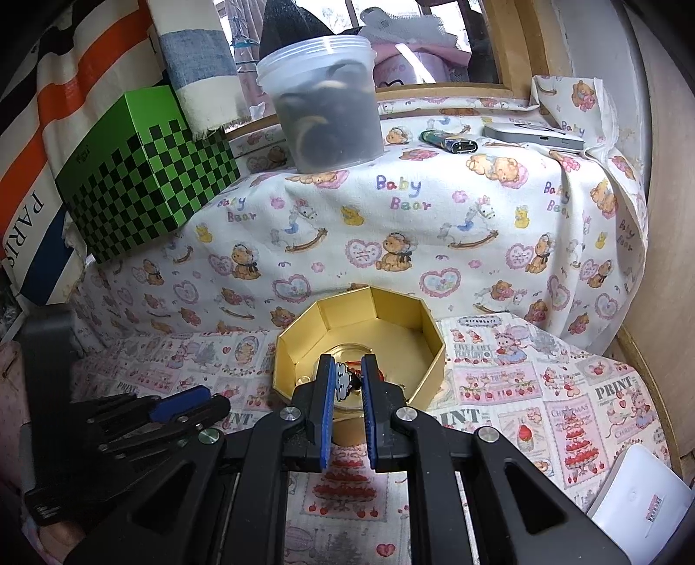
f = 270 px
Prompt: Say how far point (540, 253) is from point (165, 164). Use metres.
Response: It comes to 0.320 m.

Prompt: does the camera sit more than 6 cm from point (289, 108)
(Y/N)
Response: Y

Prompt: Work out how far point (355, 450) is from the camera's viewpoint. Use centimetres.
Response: Around 15.7 cm.

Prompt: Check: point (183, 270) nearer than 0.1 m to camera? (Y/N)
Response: N

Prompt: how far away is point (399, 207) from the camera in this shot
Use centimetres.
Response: I'd say 17.4 cm.

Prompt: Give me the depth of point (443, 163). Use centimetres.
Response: That's 15.7 cm.

